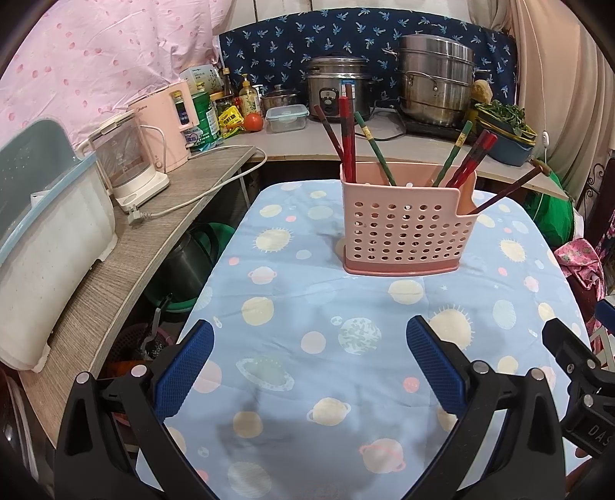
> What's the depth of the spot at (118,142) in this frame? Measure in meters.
0.376 m.
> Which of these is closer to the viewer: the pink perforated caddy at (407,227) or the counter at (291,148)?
The pink perforated caddy.
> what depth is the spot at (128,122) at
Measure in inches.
14.7 in.
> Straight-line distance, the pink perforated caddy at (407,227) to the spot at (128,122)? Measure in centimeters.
61.4 cm.
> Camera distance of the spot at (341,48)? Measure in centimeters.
76.2 cm.
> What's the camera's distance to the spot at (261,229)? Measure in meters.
0.439 m.
